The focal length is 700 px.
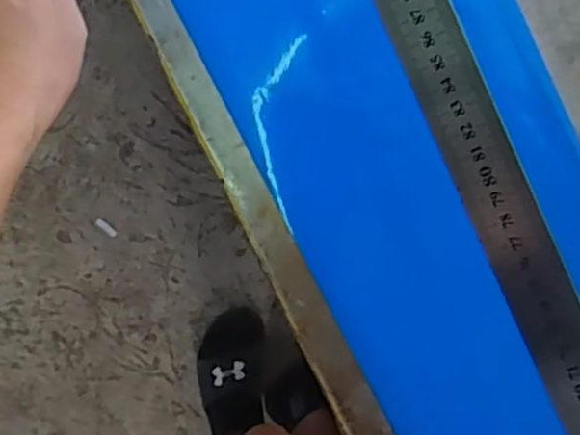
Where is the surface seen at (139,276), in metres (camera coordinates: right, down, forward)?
(-0.257, 0.099, 1.204)

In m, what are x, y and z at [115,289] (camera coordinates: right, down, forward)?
(-0.297, 0.121, 1.205)

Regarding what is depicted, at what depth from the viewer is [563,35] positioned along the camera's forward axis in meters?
0.448

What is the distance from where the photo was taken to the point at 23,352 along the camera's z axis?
120.1 cm

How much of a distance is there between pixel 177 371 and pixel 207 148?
84.6 cm

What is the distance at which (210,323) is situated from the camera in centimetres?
120.9

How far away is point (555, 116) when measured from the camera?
45.7 cm

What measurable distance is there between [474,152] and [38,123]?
227 mm

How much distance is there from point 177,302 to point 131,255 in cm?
11.3

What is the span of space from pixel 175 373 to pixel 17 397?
266mm

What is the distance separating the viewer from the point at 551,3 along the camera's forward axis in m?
0.445

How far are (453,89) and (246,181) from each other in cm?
20.1

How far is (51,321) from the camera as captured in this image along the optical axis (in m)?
1.202

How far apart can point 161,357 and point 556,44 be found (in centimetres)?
93.9

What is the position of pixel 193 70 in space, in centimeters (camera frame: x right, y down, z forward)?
(-6.1, -9.4, 44.3)

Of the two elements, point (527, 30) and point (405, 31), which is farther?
point (527, 30)

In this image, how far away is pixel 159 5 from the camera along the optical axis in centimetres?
44.1

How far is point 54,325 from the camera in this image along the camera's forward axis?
1203mm

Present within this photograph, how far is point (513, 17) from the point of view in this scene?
44.3 centimetres
